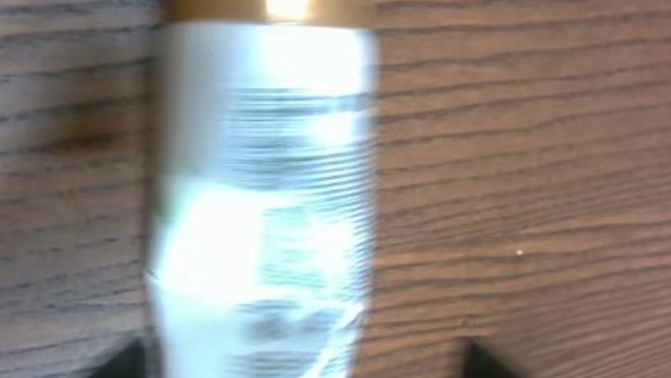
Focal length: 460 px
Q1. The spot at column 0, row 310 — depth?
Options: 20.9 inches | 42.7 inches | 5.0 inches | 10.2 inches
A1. 5.0 inches

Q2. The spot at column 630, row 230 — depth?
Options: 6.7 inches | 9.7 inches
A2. 9.7 inches

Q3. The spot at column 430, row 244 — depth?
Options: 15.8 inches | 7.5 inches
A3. 7.5 inches

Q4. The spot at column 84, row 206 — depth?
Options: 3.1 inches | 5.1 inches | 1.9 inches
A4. 5.1 inches

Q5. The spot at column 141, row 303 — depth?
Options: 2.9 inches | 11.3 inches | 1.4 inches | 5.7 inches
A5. 5.7 inches

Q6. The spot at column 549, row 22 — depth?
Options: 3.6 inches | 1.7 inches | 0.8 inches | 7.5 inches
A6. 7.5 inches

